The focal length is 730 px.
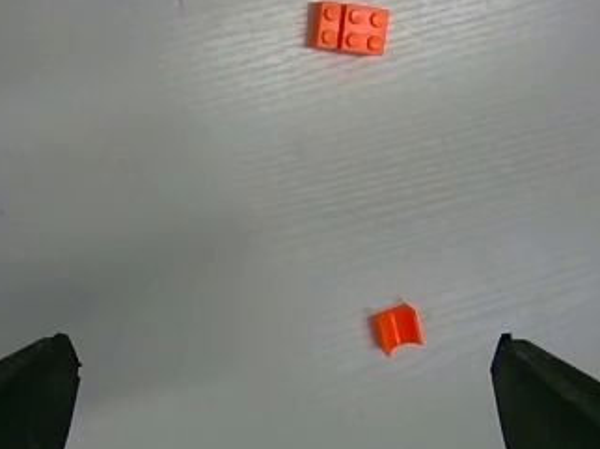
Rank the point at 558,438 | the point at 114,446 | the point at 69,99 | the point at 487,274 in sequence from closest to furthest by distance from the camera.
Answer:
the point at 558,438, the point at 69,99, the point at 114,446, the point at 487,274

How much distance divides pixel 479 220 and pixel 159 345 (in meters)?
0.138

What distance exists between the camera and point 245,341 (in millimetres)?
284

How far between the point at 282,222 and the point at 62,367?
0.474ft

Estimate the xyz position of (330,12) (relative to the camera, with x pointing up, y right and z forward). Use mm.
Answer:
(73, 11, 257)

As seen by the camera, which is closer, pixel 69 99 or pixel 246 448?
pixel 69 99

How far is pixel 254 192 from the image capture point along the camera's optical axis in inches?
10.75

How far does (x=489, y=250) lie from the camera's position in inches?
11.93

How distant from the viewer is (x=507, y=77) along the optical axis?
0.946 feet

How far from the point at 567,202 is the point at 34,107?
0.697 ft

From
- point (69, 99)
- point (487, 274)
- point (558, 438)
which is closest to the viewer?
point (558, 438)

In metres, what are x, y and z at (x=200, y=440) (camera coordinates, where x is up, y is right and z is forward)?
(-0.087, -0.040, 0.289)

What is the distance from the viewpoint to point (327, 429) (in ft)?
0.990

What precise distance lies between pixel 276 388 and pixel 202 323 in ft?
0.138

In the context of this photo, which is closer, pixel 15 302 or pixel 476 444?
pixel 15 302

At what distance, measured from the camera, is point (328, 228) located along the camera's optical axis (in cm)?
28.3

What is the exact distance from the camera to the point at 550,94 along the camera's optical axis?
294mm

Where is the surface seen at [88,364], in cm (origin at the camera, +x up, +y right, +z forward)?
(-5.2, -7.9, 27.1)

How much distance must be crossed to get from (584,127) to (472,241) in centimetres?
6.6

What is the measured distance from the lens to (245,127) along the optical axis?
0.877ft

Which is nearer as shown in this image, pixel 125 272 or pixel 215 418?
pixel 125 272

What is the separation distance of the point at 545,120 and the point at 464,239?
5.8cm

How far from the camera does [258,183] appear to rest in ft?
0.895
